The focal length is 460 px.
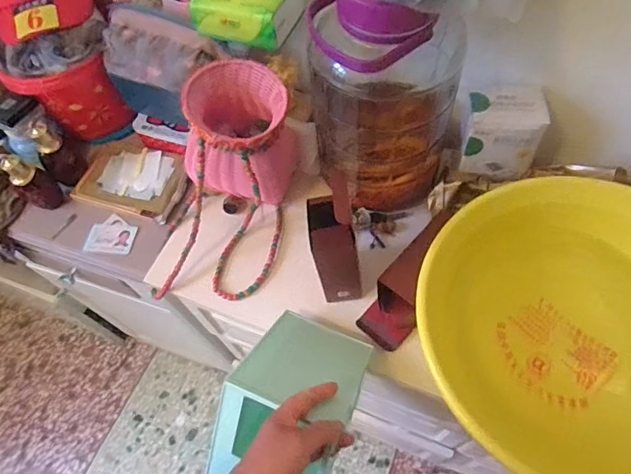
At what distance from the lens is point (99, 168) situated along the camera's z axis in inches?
33.31

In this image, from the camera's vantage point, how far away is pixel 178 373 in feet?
4.68

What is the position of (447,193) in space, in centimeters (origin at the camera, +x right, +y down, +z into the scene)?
(20.3, -6.6, 70.4)

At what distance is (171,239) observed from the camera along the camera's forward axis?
0.77 metres

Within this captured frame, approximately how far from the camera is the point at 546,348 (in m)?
0.61

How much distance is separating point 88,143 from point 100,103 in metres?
0.08

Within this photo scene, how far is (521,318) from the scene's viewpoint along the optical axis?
63.4 centimetres

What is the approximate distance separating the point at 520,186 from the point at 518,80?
0.534ft

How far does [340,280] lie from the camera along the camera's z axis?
66.7cm

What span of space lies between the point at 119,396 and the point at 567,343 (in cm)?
128.9

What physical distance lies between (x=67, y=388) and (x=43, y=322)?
0.25 m

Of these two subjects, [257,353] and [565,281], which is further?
[565,281]

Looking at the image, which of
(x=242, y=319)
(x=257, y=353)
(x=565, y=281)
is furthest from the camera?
(x=242, y=319)

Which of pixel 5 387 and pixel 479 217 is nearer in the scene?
pixel 479 217

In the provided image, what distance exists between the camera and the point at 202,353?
4.700ft

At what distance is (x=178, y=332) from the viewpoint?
1417 millimetres

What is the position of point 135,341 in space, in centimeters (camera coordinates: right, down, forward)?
(-57.5, 33.4, 147.1)

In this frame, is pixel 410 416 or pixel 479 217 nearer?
pixel 479 217

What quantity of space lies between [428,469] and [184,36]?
4.031ft

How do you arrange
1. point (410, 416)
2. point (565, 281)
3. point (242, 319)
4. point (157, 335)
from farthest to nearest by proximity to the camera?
1. point (157, 335)
2. point (410, 416)
3. point (242, 319)
4. point (565, 281)

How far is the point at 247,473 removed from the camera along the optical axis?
0.40 m

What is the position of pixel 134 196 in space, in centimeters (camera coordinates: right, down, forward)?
(-31.6, -7.0, 80.5)

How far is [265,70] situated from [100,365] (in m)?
1.20
